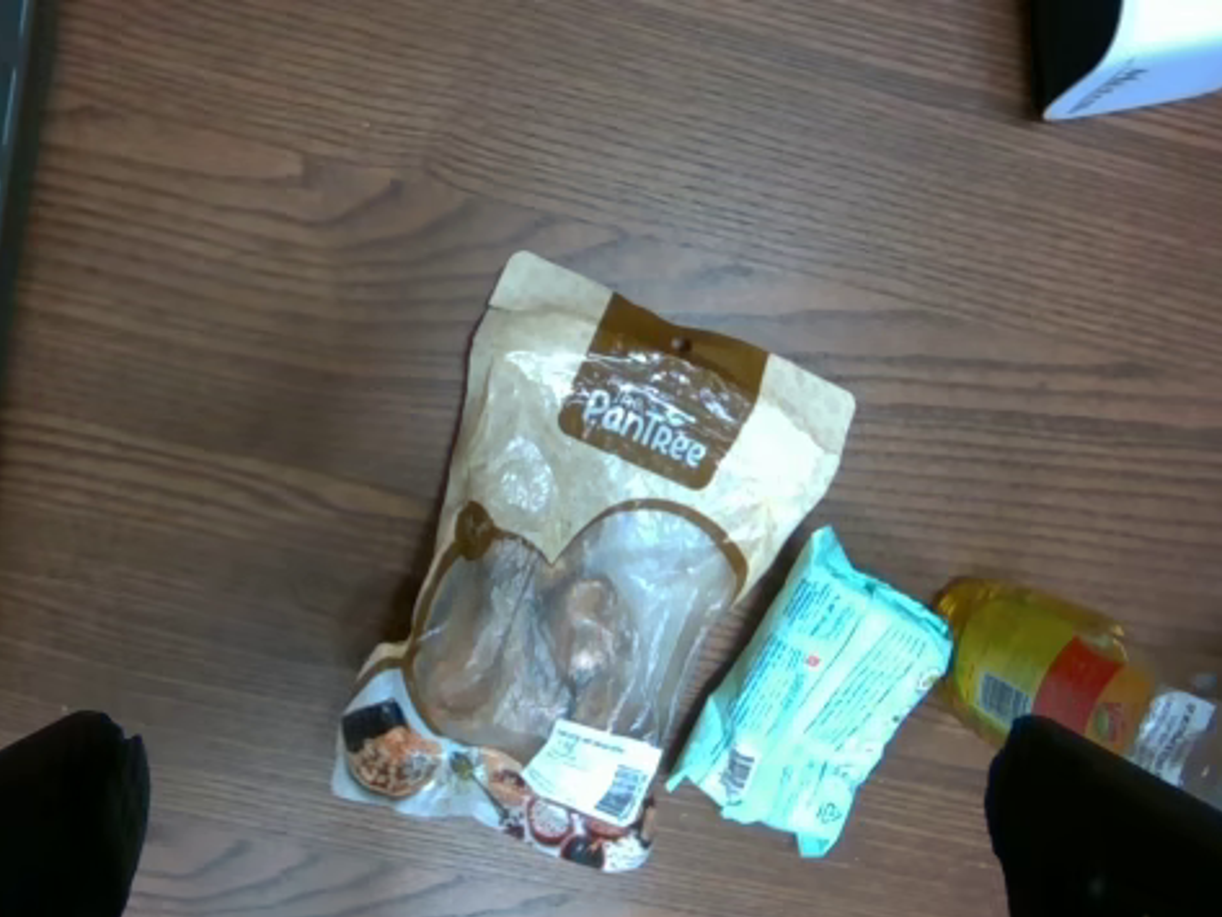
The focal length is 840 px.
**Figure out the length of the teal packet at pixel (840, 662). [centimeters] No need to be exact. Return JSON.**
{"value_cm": 12}

